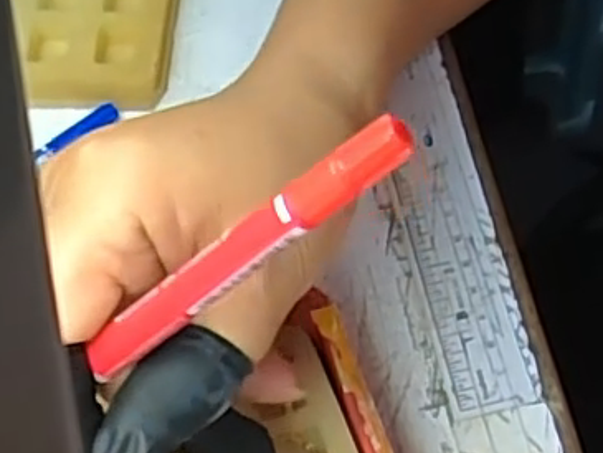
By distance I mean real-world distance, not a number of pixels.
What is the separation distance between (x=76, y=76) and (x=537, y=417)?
0.20m

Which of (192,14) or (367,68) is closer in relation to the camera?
(367,68)

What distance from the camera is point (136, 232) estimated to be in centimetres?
19.9

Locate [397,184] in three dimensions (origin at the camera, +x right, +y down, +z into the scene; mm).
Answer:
(34, -15, 334)

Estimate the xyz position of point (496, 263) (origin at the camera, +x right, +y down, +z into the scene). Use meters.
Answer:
(0.067, 0.013, 0.317)

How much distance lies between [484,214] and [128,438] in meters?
0.17

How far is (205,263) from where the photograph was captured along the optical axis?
7.26 inches

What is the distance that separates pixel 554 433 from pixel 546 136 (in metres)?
0.95

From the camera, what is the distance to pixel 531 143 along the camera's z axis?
119.8 centimetres

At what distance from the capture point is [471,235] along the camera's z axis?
0.32m

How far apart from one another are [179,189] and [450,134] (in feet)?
0.54

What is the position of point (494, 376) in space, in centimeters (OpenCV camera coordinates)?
(6.2, 4.8, 29.9)

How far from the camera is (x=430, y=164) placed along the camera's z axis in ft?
1.11

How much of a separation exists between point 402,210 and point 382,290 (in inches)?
1.24

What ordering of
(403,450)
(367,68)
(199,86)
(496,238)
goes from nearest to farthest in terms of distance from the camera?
(367,68) → (403,450) → (496,238) → (199,86)

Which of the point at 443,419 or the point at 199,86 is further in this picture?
the point at 199,86

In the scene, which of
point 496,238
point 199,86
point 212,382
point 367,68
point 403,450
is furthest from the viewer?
point 199,86

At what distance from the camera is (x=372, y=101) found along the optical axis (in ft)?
0.83

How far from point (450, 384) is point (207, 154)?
0.433ft

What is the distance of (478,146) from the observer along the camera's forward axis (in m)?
0.34

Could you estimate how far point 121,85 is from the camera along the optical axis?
342 mm

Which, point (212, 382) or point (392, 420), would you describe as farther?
point (392, 420)

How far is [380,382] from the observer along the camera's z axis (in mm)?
301
